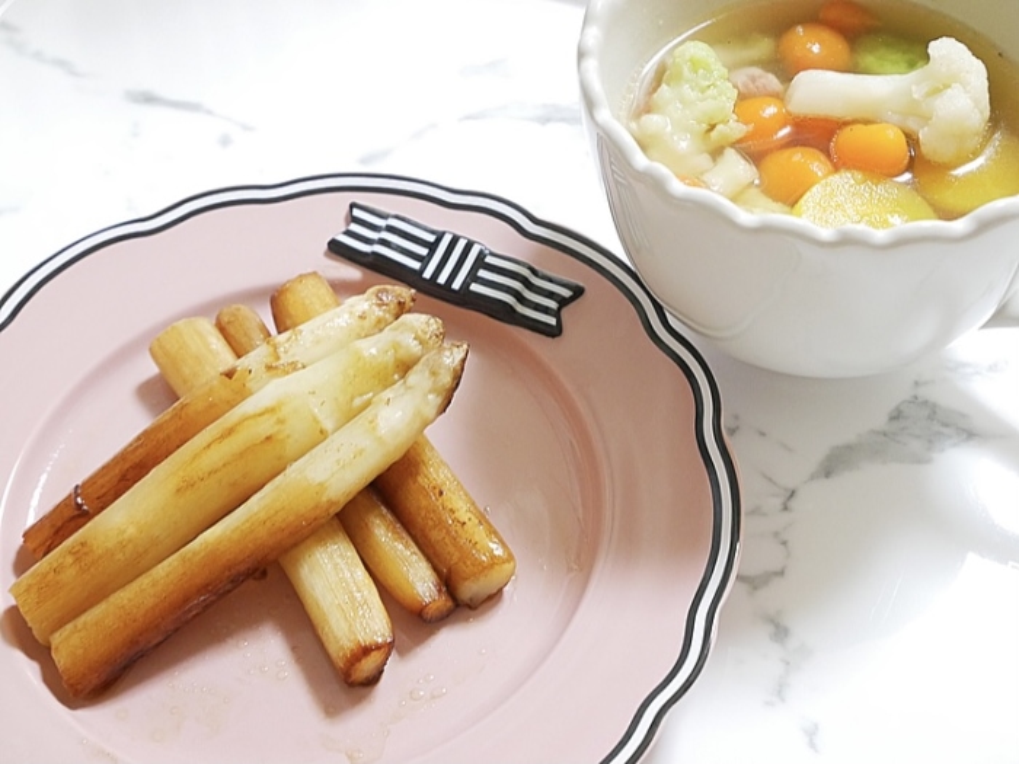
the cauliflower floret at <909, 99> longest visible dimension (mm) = 48
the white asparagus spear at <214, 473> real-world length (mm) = 113
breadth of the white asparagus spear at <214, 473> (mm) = 17
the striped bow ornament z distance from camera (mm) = 448
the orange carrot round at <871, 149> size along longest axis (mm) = 18
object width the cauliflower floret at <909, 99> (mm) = 26
